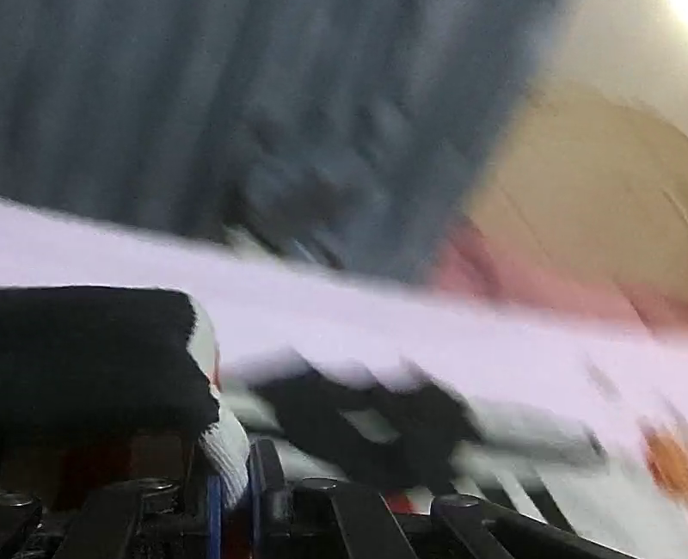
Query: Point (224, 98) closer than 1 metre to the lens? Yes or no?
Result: no
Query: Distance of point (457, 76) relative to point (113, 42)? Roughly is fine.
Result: The distance is about 0.8 metres.
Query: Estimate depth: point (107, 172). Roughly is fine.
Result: 1.4 metres.
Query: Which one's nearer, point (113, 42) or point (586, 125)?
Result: Point (113, 42) is nearer.
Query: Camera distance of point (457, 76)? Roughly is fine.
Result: About 1.6 metres from the camera.
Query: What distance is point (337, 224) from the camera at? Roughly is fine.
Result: It's about 1.6 metres away.
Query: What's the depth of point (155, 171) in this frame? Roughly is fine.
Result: Its depth is about 1.5 metres.
